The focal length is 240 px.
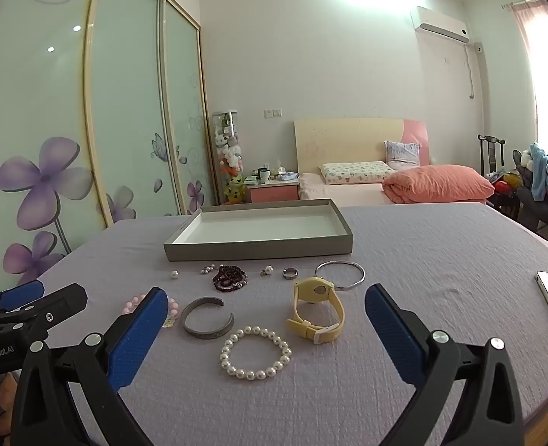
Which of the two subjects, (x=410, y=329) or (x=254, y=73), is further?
(x=254, y=73)

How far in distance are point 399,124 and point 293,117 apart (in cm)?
113.0

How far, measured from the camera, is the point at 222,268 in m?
0.365

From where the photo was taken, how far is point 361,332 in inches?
8.84

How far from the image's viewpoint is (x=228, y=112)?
2074 mm

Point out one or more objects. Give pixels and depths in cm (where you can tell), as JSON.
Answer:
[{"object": "white pearl bracelet", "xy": [255, 353]}, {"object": "thin silver bangle", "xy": [341, 275]}, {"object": "ring", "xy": [289, 274]}, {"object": "empty grey tray", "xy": [260, 249], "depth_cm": 38.0}, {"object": "yellow watch", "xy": [316, 308], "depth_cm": 27.0}, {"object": "grey metal cuff", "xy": [208, 318], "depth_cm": 26.6}]

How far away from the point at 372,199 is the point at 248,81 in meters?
1.676

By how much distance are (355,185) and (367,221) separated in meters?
1.464

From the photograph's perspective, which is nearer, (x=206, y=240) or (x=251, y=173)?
(x=206, y=240)

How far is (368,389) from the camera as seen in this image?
15.8 centimetres

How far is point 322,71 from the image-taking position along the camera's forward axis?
2.018 m

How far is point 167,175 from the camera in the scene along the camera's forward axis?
153.7 centimetres

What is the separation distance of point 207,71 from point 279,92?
820 mm

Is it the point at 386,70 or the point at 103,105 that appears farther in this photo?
the point at 386,70

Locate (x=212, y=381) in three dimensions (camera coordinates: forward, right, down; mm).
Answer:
(182, -57, 149)

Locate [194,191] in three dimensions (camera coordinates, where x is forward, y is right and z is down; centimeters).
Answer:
(195.8, -68.1, -27.2)

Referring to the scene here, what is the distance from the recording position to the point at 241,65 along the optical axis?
6.702 ft

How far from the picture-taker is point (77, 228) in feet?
2.284
